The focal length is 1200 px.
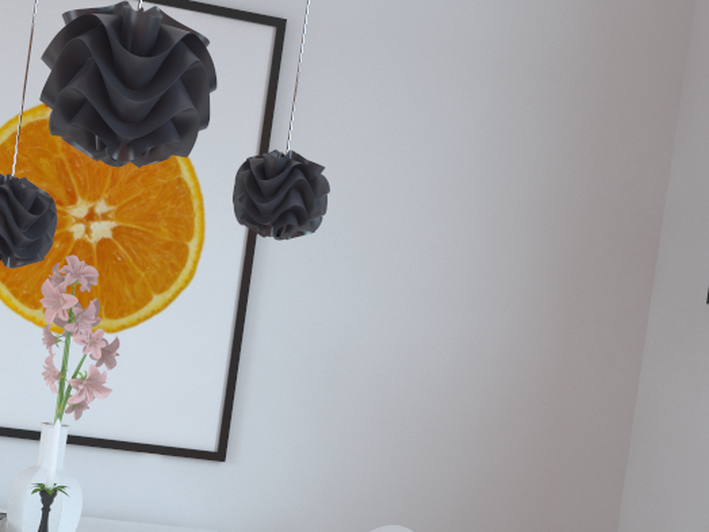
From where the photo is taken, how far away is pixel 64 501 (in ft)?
7.42

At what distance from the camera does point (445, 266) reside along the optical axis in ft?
9.82

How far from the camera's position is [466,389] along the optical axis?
3.00m

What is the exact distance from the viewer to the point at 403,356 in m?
2.95

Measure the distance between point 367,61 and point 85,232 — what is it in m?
0.79

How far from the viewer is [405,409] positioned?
2953mm

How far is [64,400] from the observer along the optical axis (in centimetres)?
231

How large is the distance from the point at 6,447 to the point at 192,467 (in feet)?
1.44

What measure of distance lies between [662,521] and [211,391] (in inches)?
44.4

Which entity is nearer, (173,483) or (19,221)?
(19,221)

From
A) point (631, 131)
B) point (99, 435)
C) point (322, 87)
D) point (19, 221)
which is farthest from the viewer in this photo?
point (631, 131)

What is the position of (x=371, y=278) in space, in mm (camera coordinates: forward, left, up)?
(2934, -39, -31)

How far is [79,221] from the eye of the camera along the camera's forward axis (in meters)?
2.71

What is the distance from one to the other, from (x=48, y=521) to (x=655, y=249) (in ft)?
5.71

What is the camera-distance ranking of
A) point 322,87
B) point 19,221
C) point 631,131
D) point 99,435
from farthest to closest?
point 631,131, point 322,87, point 99,435, point 19,221

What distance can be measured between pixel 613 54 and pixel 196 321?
1252mm

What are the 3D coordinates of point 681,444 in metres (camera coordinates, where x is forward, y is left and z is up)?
(2.92, -0.77, -0.43)

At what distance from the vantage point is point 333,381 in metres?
2.90

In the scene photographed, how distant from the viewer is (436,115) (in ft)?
9.82

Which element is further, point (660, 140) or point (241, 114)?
point (660, 140)

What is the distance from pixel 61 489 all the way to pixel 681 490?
149 centimetres

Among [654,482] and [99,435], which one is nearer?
[99,435]

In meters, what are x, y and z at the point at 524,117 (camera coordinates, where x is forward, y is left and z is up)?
(3.06, -0.41, 0.36)
